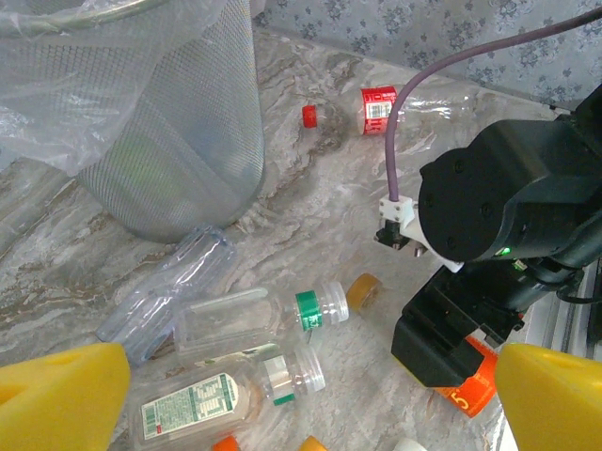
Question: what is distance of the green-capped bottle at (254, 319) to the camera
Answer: 33.3 cm

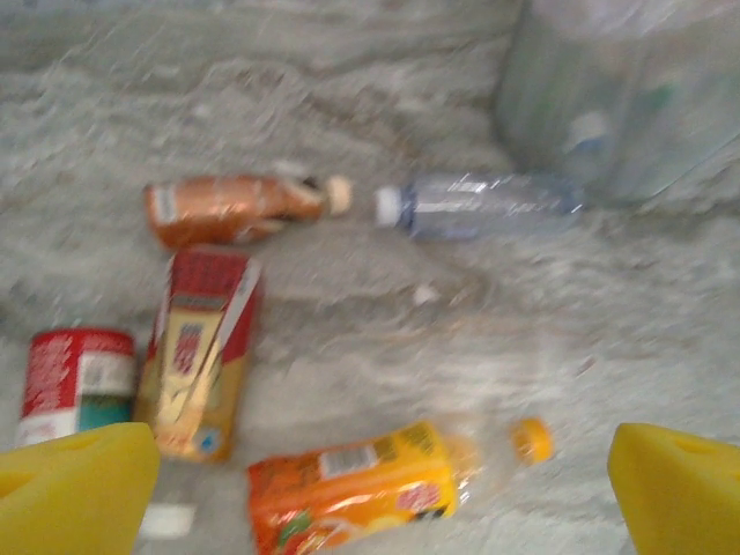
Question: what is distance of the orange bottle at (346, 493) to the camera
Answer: 26.7 cm

